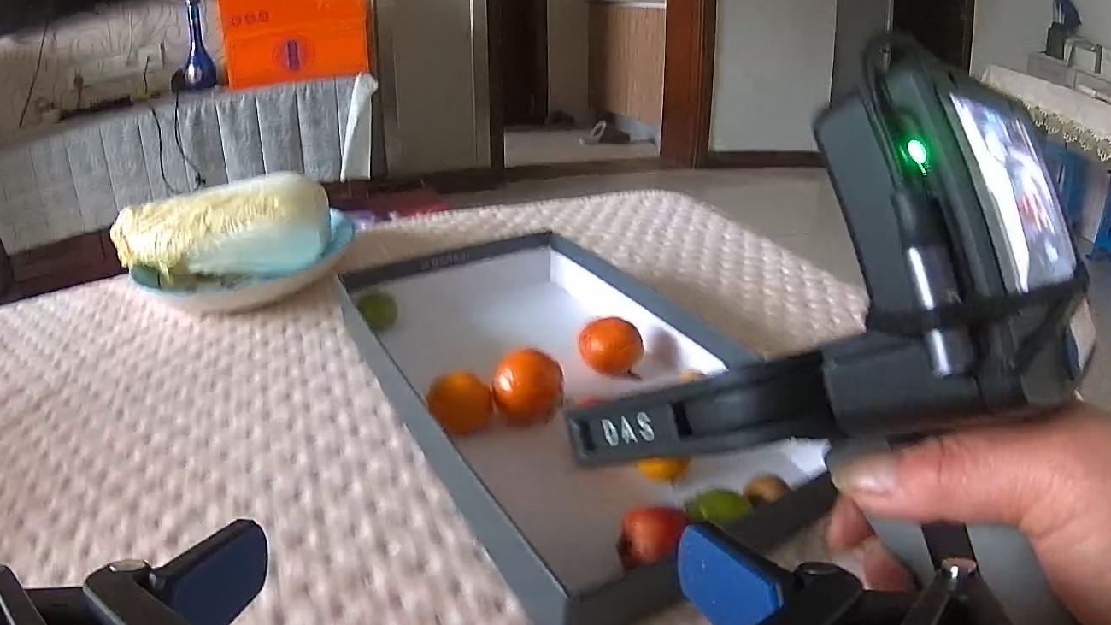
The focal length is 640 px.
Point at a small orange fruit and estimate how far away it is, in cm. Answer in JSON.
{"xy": [459, 399], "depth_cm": 33.0}
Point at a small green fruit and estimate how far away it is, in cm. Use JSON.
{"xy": [720, 504], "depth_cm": 25.1}
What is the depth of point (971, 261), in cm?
9.5
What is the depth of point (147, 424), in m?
0.362
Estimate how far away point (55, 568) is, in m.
0.260
